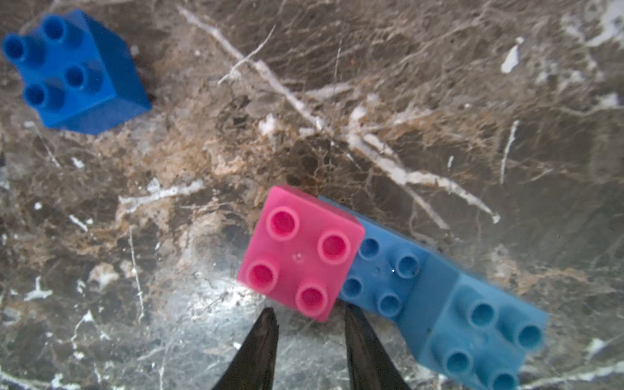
(1) Sliding the camera sideways to centre the blue brick at (72, 60), which way should it move, right or left?
Solution: Left.
(2) Which half of the frame is the better place to drop a tool that must not touch the blue brick at (72, 60), left or right?
Solution: Right.
